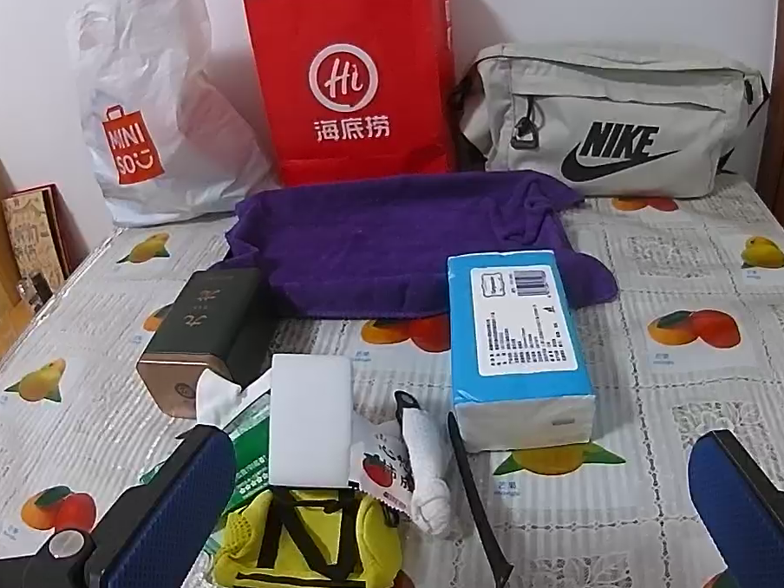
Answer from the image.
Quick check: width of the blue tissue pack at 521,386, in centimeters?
About 8.7 centimeters.

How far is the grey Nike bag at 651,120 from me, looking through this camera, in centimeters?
Roughly 58.3 centimeters.

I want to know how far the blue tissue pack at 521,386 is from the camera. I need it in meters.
I'd say 0.328 meters.

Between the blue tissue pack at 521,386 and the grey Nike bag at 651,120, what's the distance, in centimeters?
About 40.4 centimeters, straight-line.

